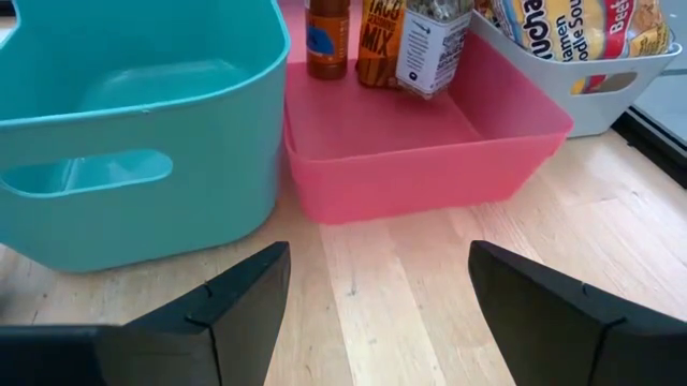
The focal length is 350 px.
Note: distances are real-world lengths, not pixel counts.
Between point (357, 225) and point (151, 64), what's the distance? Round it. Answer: ~11 in
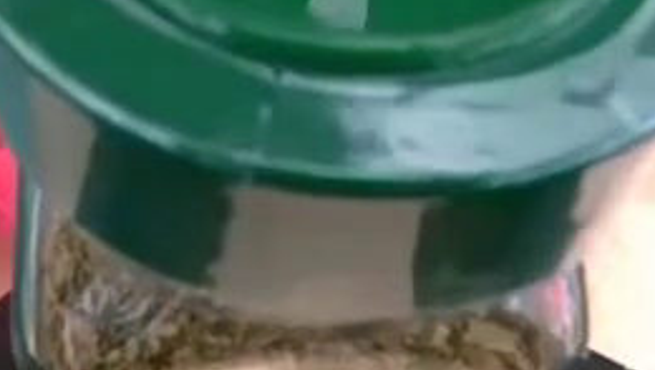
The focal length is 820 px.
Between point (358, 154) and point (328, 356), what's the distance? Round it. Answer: ~1 in
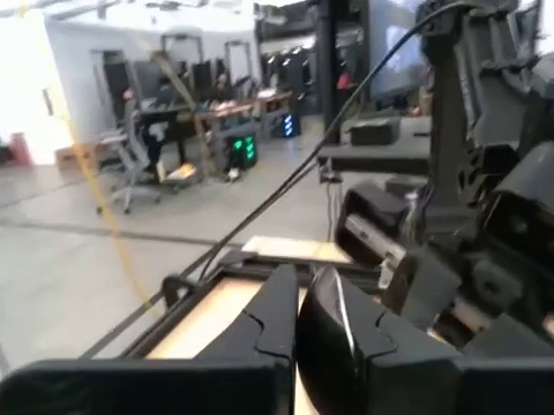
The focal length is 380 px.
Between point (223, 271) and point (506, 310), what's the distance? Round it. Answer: ~22 in
